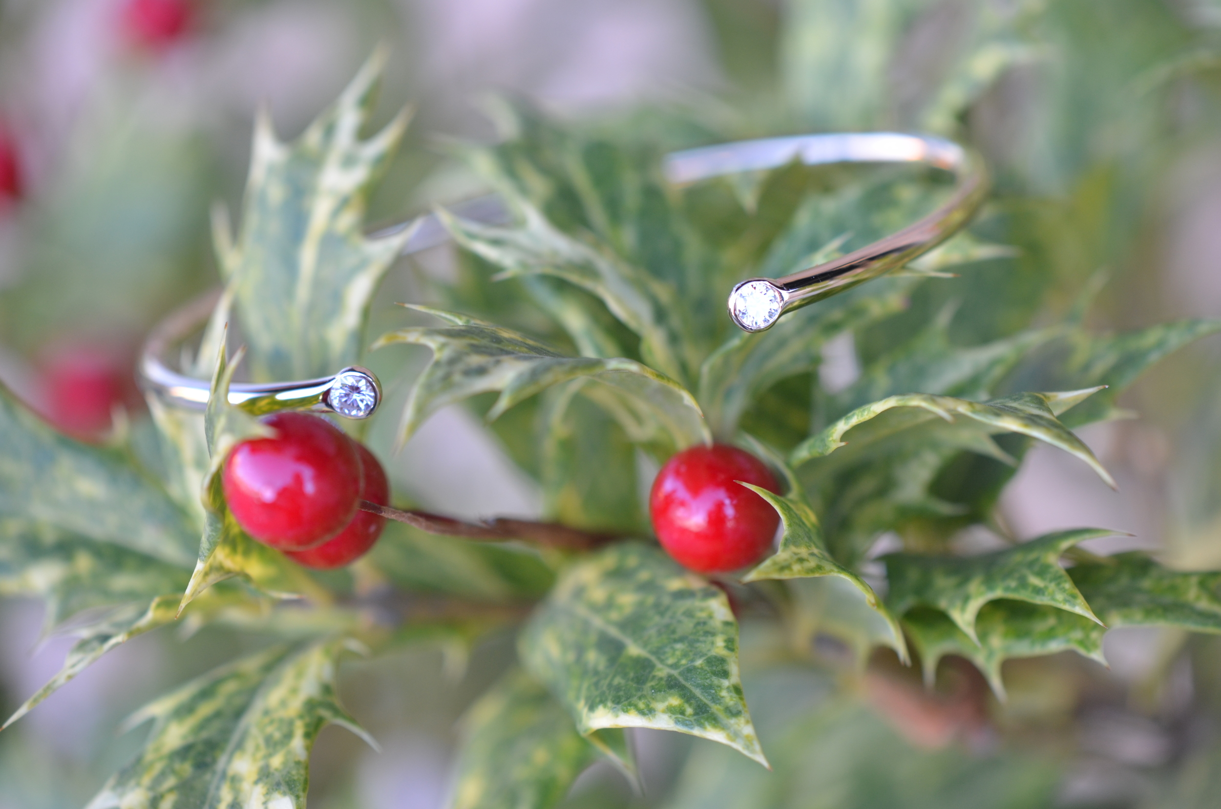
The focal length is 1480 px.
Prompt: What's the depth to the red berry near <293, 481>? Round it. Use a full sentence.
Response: The picture puts the red berry near <293, 481> at a depth of 10 centimeters.

